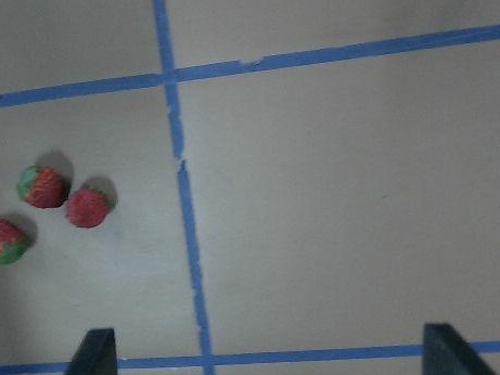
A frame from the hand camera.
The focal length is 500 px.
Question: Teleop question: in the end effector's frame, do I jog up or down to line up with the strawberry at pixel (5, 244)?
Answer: down

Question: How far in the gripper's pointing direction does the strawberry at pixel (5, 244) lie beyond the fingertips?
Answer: 22.9 cm

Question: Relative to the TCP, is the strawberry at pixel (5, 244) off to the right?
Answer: no

